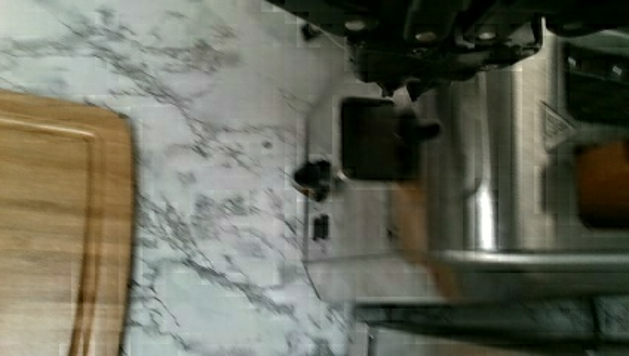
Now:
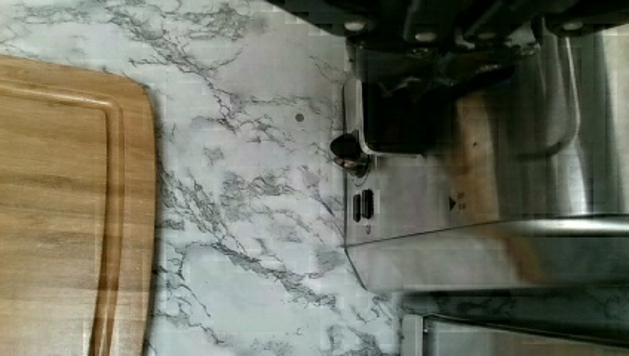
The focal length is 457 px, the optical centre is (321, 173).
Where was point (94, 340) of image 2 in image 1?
[72, 348]
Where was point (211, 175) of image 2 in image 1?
[183, 198]
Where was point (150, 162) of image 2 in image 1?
[127, 188]
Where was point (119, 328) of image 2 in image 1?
[96, 337]
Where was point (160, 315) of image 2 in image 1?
[134, 325]
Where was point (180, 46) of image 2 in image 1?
[157, 79]
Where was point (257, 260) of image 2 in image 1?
[223, 274]
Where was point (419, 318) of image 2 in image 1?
[366, 326]
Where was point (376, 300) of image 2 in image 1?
[330, 309]
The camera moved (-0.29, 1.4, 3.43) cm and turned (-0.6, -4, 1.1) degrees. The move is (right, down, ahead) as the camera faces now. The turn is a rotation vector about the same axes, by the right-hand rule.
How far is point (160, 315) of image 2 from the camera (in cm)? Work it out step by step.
In image 1: (134, 325)
Lens distortion: small
Without the rotation = (134, 325) rotated by (0.6, 4, -1.1) degrees = (174, 319)
Parallax in x = 174 - 160 = 14 px
Pixels from centre = 174 - 321 = -147 px
Depth = (focal length · move right - pixels from centre · move ahead) / parallax = (457 · (-0.29) - (-147) · 3.43) / 14 = (-132.53 - (-504.21)) / 14 = 371.68 / 14 = 26.5 cm
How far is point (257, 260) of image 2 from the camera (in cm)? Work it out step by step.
In image 1: (223, 274)
Lens distortion: small
Without the rotation = (223, 274) rotated by (0.6, 4, -1.1) degrees = (258, 269)
Parallax in y = 269 - 260 = 9 px, too small to triangulate
Depth ≈ 28.9 cm
